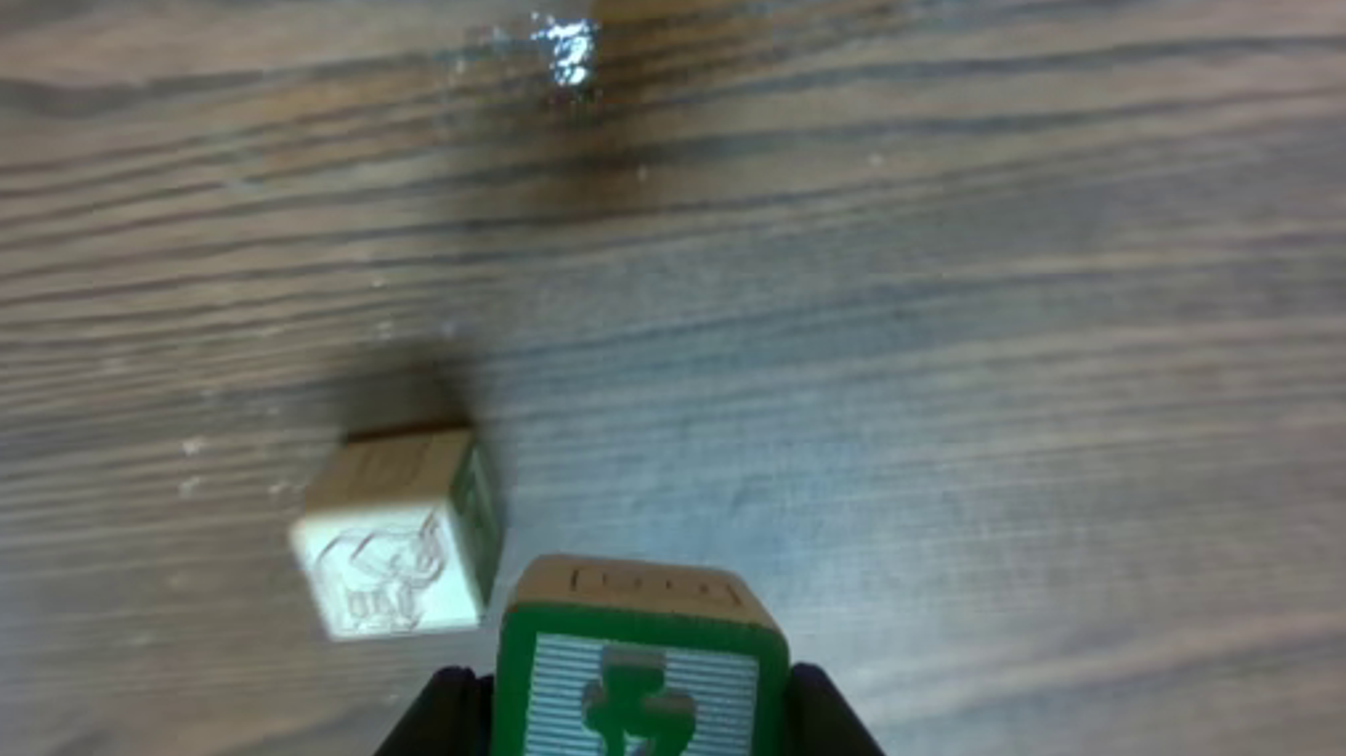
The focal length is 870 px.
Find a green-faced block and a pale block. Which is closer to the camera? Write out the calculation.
Green-faced block: pixel (641, 653), depth ≈ 8.0 cm
Pale block: pixel (399, 526), depth ≈ 15.6 cm
Compare the depths: 8.0 < 15.6
Answer: green-faced block
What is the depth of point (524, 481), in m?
0.186
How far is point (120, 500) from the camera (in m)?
0.194
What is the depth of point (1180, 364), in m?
0.166
